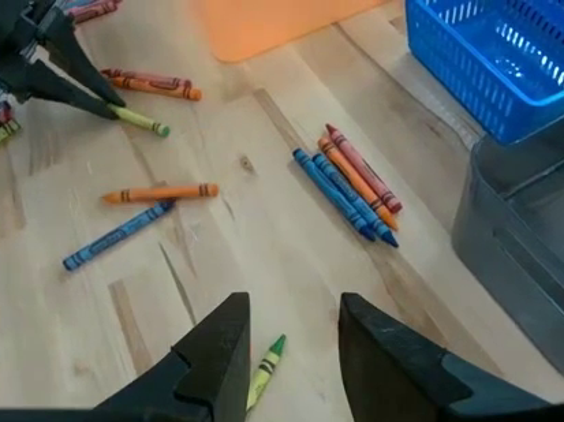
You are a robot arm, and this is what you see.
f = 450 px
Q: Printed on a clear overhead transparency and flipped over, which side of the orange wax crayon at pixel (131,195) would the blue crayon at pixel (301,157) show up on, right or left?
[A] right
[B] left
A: B
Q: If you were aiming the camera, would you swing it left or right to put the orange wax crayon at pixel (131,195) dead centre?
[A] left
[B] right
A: A
